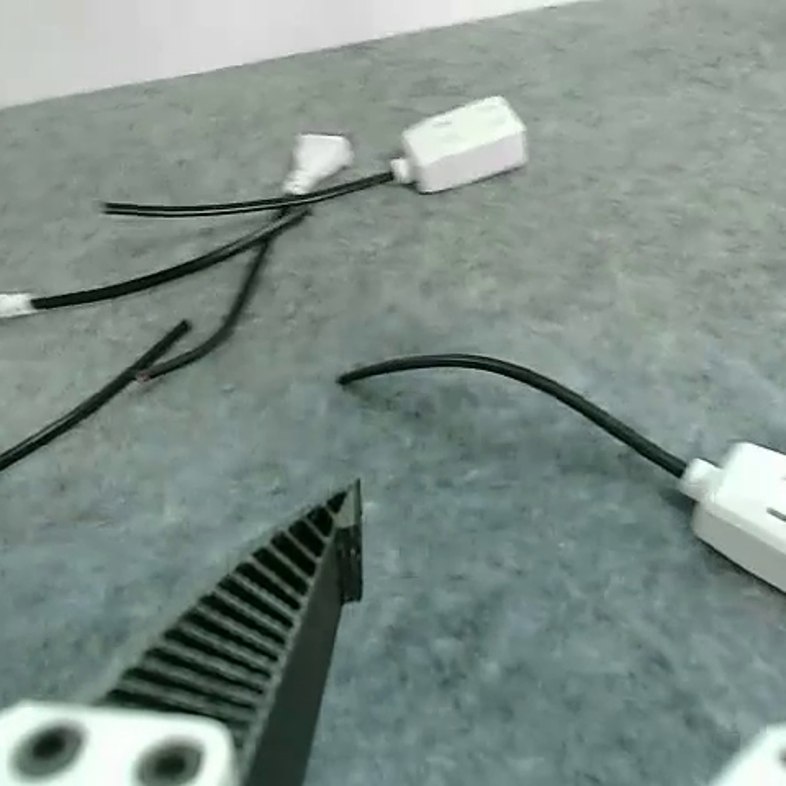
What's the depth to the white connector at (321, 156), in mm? It's about 338 mm away.
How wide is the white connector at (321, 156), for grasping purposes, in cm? 2.7 cm, roughly.
